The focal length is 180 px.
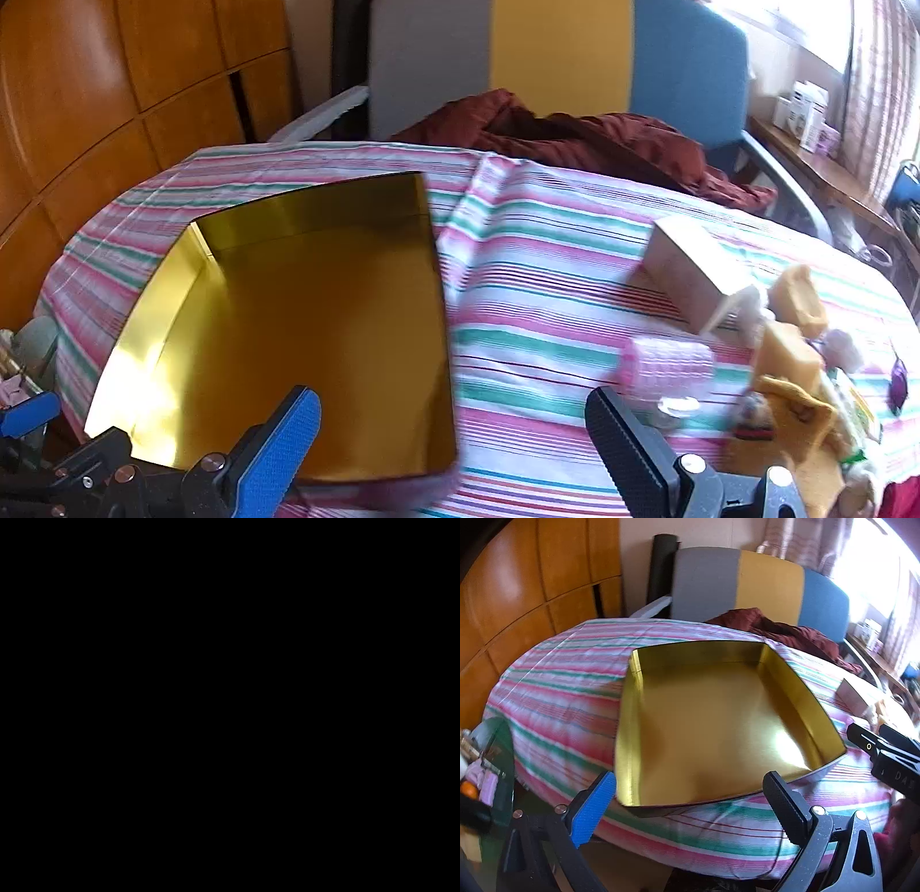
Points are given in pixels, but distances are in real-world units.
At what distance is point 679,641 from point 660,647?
0.133m

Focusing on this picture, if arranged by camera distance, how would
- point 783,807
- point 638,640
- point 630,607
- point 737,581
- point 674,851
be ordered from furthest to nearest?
1. point 630,607
2. point 737,581
3. point 638,640
4. point 674,851
5. point 783,807

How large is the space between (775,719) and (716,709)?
0.096 meters

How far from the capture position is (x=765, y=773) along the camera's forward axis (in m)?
0.199

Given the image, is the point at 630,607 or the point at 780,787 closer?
the point at 780,787

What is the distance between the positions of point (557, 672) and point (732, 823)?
0.481 metres

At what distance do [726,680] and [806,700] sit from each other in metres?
0.147

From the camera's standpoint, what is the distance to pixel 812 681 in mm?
335

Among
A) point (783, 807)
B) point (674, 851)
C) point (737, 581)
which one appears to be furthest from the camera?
point (737, 581)

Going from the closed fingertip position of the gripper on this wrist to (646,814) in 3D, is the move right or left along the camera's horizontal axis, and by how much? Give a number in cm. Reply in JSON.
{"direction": "left", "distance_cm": 4.1}

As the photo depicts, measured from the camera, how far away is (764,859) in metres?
0.134

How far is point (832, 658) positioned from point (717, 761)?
2.156 ft

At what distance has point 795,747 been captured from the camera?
0.723 ft

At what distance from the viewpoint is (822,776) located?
0.586 feet

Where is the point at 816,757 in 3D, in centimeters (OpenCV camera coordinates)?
(19.1, 5.6, 21.0)

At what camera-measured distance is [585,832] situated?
6.3cm

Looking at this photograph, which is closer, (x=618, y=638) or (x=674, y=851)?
(x=674, y=851)

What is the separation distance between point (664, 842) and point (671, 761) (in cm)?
9.8

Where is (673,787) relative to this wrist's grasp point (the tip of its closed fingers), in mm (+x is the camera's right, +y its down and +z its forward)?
(-17, 42, 58)

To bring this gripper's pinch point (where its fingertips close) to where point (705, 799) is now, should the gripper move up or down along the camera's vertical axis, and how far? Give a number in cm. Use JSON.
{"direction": "down", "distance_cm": 5.3}

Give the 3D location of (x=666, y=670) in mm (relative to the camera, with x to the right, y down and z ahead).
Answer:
(-43, -94, 326)

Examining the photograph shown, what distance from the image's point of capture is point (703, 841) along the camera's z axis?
0.151 m

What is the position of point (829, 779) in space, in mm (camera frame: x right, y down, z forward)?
(202, 86, 184)

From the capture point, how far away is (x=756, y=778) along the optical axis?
0.195 metres

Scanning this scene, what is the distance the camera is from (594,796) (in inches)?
3.10

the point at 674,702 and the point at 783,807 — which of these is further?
the point at 674,702

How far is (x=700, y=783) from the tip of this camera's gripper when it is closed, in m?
0.074
